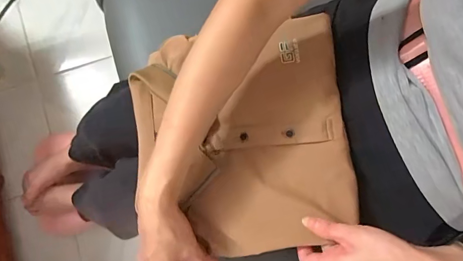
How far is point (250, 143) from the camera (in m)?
0.383
